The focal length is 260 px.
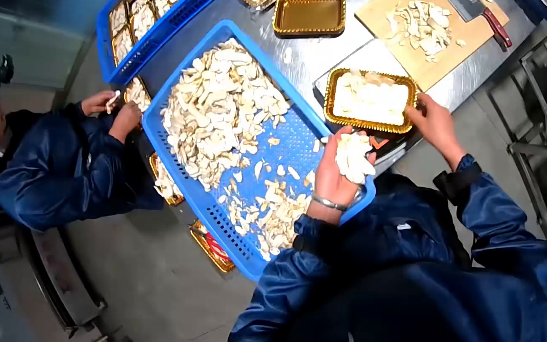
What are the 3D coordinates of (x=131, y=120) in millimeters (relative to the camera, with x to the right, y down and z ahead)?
(-458, -143, 730)

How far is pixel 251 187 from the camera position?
2.328 feet

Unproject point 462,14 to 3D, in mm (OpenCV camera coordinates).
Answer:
(472, -395, 441)

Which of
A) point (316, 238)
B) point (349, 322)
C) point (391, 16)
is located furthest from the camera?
point (391, 16)

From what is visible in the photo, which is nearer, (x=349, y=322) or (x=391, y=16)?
(x=349, y=322)

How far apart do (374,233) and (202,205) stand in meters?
0.45

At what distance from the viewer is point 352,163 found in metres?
0.41

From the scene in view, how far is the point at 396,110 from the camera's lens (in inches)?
19.03

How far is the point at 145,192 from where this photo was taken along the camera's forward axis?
0.81m

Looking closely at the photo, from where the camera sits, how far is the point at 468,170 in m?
0.34

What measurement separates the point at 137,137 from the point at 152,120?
0.14 m

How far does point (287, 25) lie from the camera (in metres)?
0.60

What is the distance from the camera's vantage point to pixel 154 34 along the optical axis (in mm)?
706

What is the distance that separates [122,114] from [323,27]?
64.7 centimetres

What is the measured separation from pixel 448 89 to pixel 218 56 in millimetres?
607

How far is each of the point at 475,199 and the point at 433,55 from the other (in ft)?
1.26

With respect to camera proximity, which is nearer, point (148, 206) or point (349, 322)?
point (349, 322)

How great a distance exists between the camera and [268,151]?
2.240 feet

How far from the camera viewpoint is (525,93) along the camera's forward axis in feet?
2.89

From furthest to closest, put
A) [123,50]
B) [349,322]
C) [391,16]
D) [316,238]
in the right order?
[123,50] → [391,16] → [316,238] → [349,322]

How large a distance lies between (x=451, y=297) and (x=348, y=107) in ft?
1.37

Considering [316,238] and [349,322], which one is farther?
[316,238]

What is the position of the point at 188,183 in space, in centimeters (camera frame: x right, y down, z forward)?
(-24.5, 3.9, 71.6)
